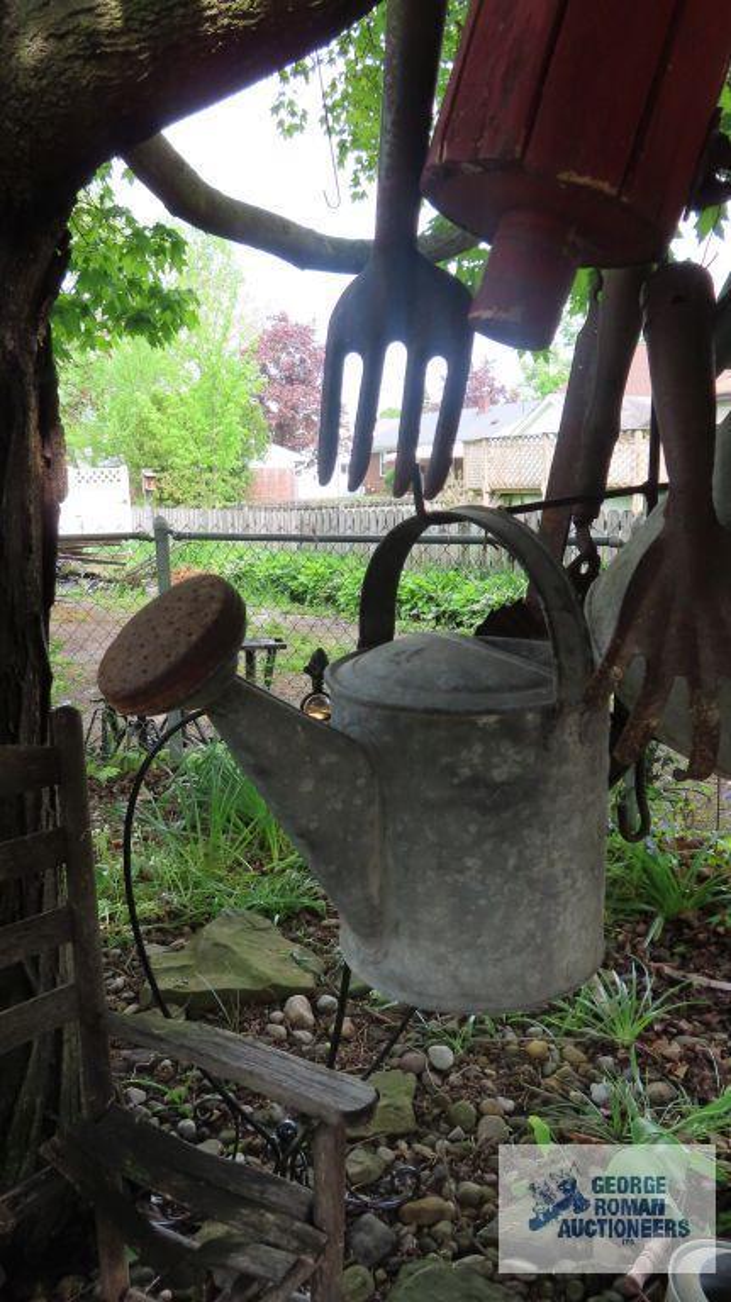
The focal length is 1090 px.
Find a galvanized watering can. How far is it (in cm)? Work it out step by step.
Location: (419, 777)
Edges: (195, 578), (602, 945)
Apparent span = √((602 − 195)² + (945 − 578)²) = 548 px
True span ≈ 38.8 cm
Distance = focal length × true span ÷ apparent span = 1090 × 38.8 ÷ 548 = 77.2 cm
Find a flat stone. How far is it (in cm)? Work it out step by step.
Location: (234, 965)
Edges: (155, 975), (316, 957)
Apparent span = √((316 − 155)² + (975 − 957)²) = 162 px
True span ≈ 25.0 cm
Distance = focal length × true span ÷ apparent span = 1090 × 25.0 ÷ 162 = 168.2 cm
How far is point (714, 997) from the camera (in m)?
1.66
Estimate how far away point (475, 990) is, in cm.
77.4
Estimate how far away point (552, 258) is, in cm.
61.0
